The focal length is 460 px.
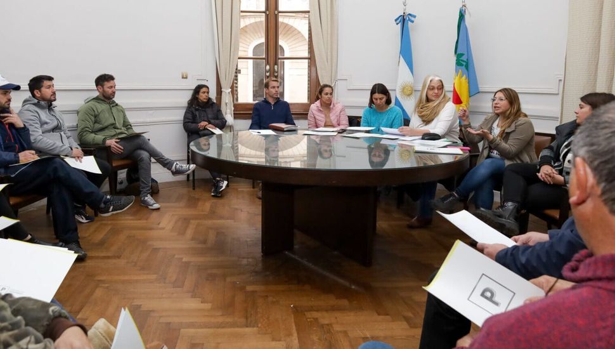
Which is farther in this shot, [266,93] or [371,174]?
[266,93]

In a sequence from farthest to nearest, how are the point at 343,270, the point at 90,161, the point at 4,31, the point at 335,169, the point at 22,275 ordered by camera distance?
the point at 4,31
the point at 90,161
the point at 343,270
the point at 335,169
the point at 22,275

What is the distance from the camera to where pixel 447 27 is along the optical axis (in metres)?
5.26

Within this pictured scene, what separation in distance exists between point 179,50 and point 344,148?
3.23 m

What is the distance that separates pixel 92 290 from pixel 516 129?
3139 mm

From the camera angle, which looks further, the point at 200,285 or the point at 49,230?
the point at 49,230

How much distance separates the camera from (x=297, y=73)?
5.96m

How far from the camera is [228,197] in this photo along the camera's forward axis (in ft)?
15.5

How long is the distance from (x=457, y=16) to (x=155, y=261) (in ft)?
13.6

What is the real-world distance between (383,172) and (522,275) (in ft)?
3.18

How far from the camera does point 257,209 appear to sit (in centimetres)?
429

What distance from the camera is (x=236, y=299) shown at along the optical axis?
2480 millimetres

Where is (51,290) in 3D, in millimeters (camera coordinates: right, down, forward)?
(-687, 311, 1249)

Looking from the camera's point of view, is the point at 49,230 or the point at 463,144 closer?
the point at 49,230

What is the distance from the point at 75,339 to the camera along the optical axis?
1.01 metres

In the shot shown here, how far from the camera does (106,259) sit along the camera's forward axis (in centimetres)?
301

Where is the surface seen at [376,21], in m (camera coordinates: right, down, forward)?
(0.83, -1.84, 5.59)

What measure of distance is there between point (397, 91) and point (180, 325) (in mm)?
4003

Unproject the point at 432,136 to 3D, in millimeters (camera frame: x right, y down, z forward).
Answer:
(900, -273, 3359)

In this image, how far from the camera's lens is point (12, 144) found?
337 cm

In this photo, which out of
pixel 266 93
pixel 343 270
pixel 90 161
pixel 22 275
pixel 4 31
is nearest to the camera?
pixel 22 275

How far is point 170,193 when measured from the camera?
16.1 ft

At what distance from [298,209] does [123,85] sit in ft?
9.43
